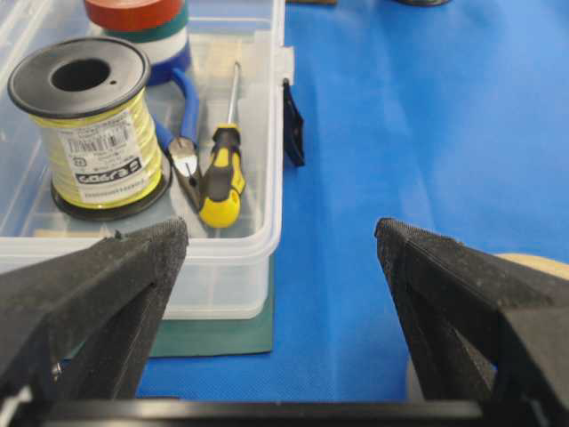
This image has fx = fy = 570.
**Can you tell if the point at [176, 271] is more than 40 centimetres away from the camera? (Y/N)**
N

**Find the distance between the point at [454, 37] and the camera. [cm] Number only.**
55.2

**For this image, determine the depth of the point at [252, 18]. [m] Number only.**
0.549

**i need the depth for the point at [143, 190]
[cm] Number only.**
38.8

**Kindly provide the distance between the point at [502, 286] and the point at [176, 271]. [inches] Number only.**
3.6

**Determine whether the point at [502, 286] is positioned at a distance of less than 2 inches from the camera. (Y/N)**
N

